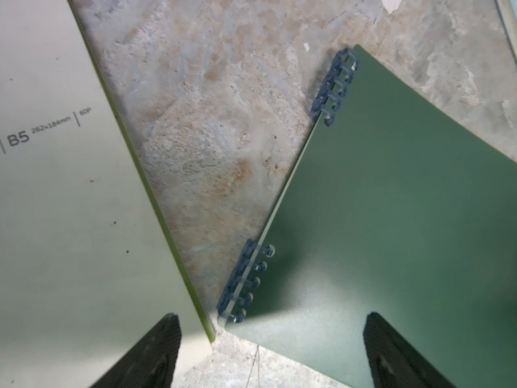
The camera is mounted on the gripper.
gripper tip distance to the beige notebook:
4.4 inches.
